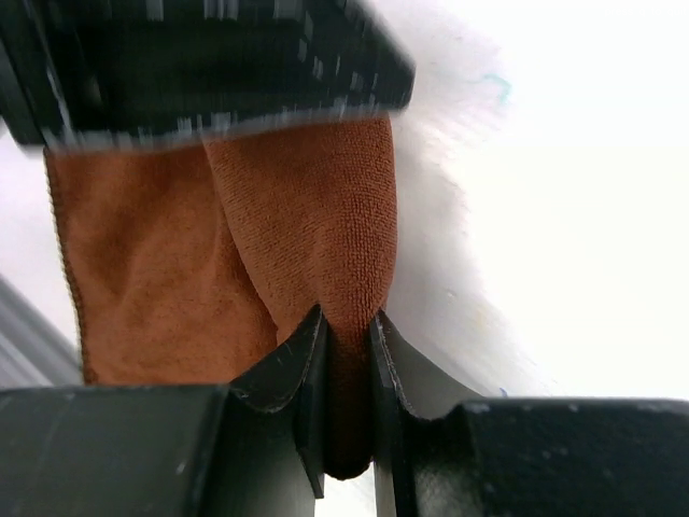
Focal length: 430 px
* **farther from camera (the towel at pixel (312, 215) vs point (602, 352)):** Point (602, 352).
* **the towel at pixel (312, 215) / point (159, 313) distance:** 0.102 m.
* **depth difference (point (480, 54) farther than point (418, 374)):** 0.085 m.
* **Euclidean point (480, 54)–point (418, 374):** 0.143 m.
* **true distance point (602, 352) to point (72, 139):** 0.181 m.
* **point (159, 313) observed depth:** 0.194 m.
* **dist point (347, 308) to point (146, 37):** 0.083 m.
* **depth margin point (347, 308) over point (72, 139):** 0.050 m.
